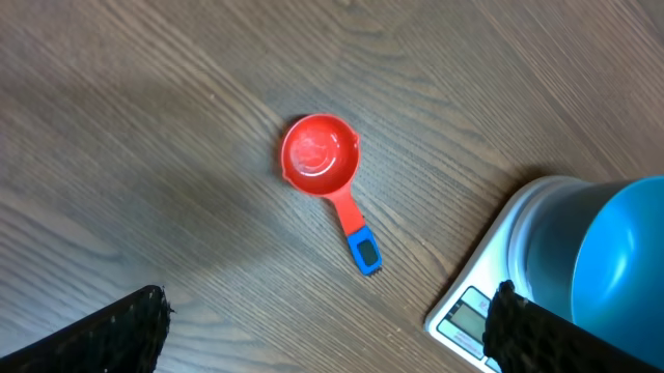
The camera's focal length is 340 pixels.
Query: For the white scale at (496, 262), what's the left/right correction for the gripper?
Result: That's 158mm to the right.
Query: Project the fingertip-to-white scale vector onto the approach axis: how long is it?
Result: About 188mm.
